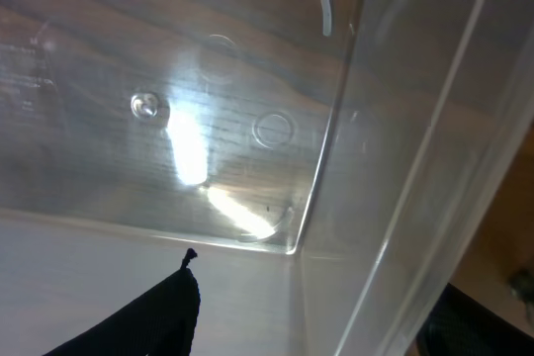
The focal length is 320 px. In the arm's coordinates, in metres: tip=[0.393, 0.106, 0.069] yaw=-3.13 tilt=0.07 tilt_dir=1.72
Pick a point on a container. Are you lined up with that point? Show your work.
Container: pixel (281, 133)
Going straight down, the gripper lands at: (300, 168)
Offset right in the picture ~ -0.010 m
Offset up in the picture ~ 0.019 m
Picture right, in the arm's axes = (cos(yaw), sin(yaw)) = (cos(-3.13), sin(-3.13)) = (-1.000, -0.012)
Picture up, in the arm's axes = (-sin(yaw), cos(yaw)) = (0.012, -1.000)
Move = offset right * picture right + offset up * picture up = -0.010 * (-1.000, -0.012) + 0.019 * (0.012, -1.000) = (0.010, -0.019) m
Goal = tip + move = (0.393, 0.106) + (0.010, -0.019) = (0.403, 0.087) m
Distance to move = sqrt(0.010**2 + (-0.019)**2) = 0.021 m
Lined up (within 0.02 m)? 0.021 >= 0.02, so no
